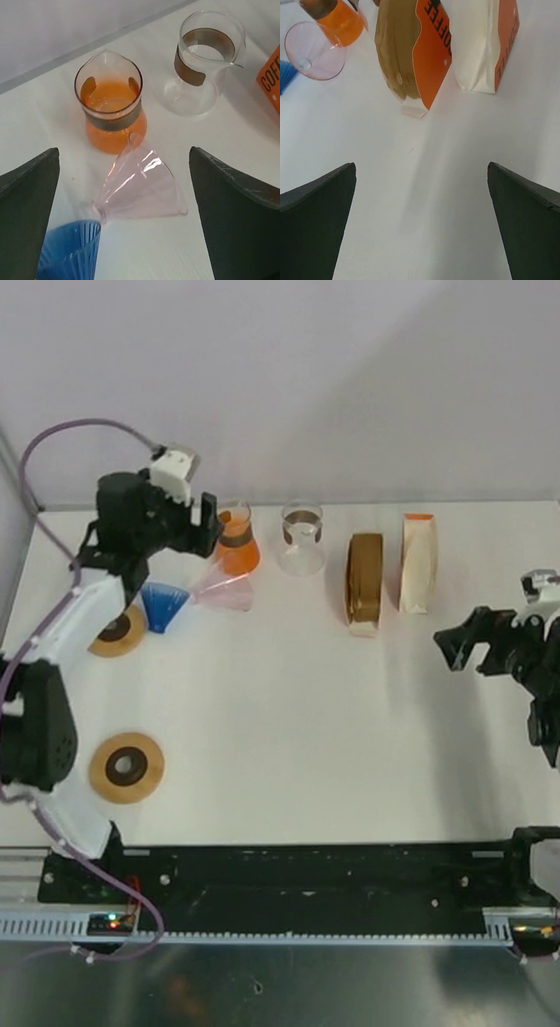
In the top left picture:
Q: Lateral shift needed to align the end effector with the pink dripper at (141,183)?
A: 0.9 in to the right.
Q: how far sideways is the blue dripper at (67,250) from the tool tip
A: 2.6 in to the left.
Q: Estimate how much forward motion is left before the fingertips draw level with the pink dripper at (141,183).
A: 3.2 in.
